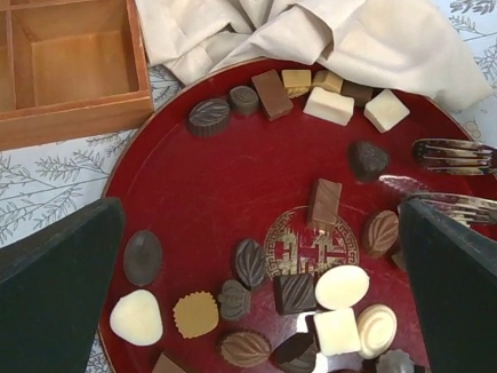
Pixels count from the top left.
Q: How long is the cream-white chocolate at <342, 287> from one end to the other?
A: ~1.6 inches
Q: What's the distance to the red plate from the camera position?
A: ~14.3 inches
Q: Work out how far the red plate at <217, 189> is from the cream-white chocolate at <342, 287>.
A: ~4.4 inches
